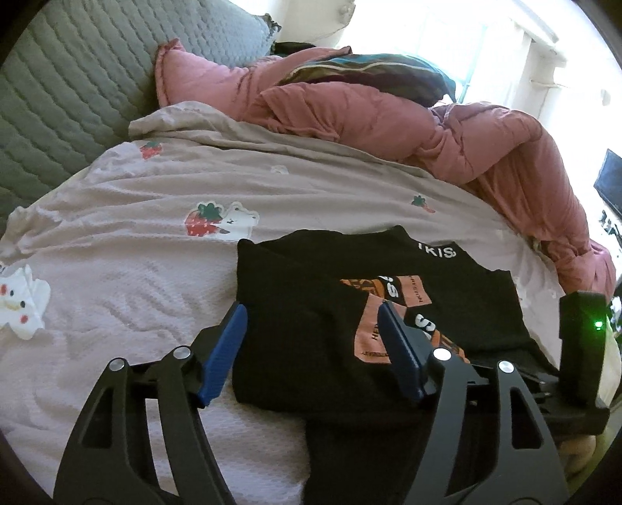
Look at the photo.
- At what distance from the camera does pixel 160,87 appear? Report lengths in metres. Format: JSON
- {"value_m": 0.429}
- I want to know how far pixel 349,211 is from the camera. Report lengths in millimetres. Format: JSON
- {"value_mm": 383}
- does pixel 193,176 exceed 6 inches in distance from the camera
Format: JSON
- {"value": true}
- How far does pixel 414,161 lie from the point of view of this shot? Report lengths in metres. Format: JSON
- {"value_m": 0.570}
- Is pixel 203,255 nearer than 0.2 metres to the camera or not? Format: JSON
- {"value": false}
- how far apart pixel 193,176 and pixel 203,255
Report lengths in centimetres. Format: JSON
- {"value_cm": 15.7}
